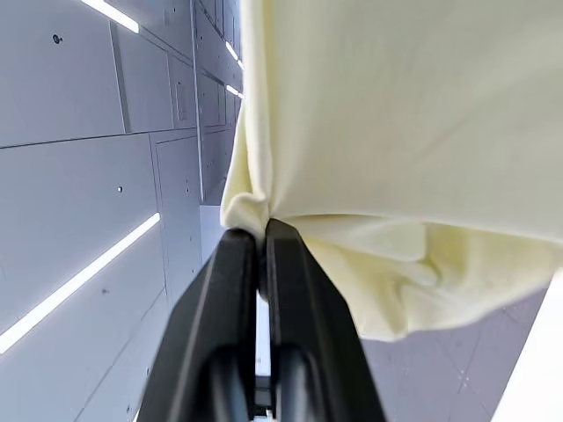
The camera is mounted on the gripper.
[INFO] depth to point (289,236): 7.5 cm.
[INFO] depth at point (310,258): 7.0 cm.
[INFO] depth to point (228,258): 6.8 cm.
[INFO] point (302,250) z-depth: 7.1 cm.
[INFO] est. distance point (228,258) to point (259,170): 3.1 cm.
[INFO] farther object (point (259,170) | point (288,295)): Point (259,170).
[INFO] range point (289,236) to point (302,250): 0.6 cm.
